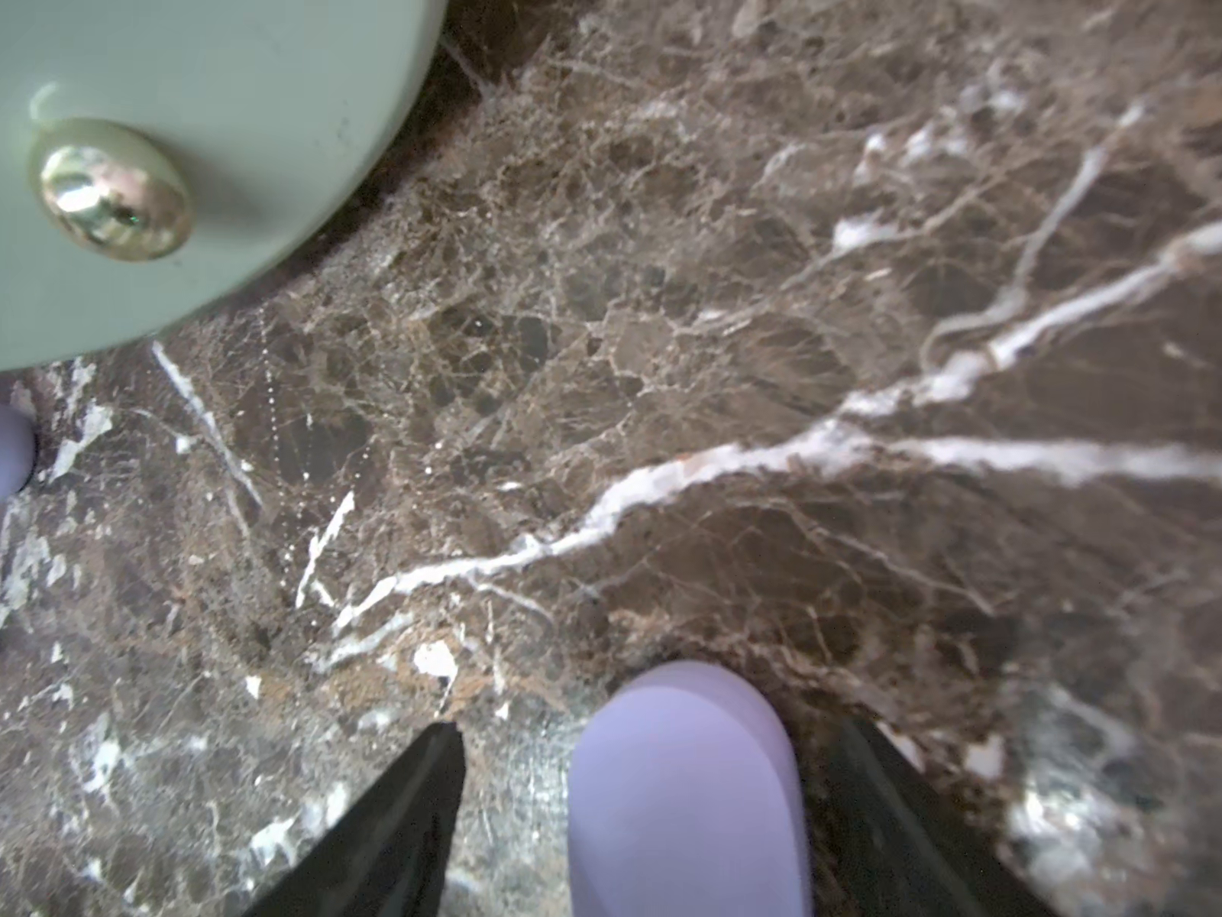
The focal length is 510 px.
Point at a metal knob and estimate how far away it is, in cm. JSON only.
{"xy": [108, 186], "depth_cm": 9.7}
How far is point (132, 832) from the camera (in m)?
0.176
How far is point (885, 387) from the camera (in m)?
0.100
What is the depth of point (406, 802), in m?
0.082
